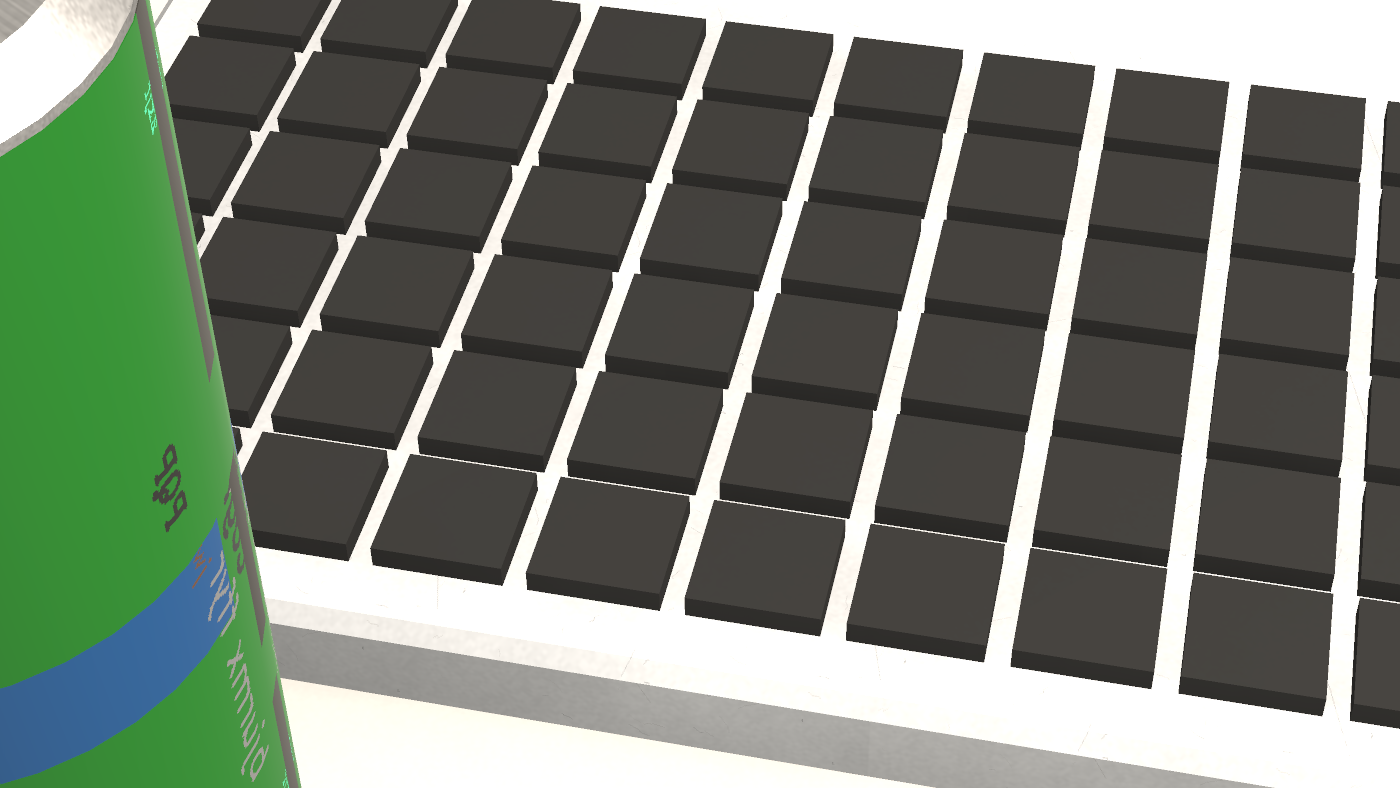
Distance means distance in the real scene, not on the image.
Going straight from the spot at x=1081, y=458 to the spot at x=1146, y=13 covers 118 mm.
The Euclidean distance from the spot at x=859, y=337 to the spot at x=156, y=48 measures 145 mm.
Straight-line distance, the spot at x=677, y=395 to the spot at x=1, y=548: 133 mm.
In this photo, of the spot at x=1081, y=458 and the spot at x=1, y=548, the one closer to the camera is the spot at x=1, y=548.
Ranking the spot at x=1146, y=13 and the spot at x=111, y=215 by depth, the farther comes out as the spot at x=1146, y=13.
